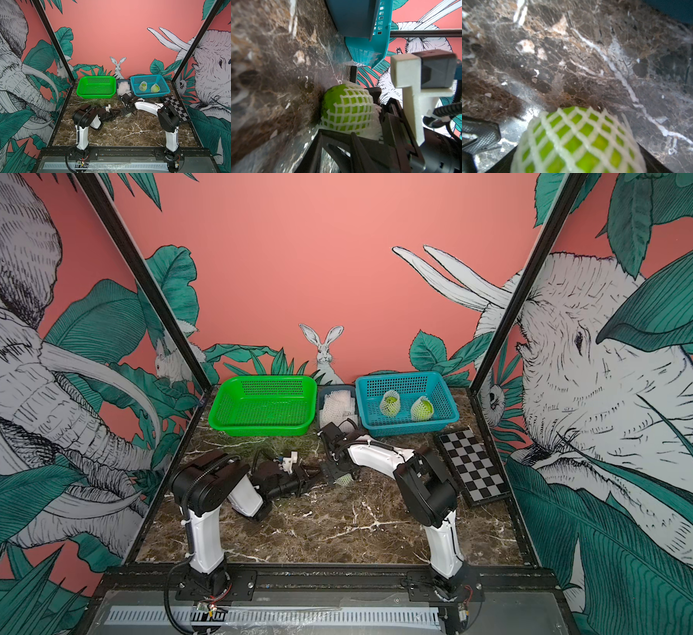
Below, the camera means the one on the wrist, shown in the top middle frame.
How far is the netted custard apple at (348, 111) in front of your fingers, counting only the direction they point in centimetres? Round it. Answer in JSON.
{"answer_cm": 3}
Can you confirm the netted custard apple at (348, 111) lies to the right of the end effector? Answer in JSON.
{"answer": true}
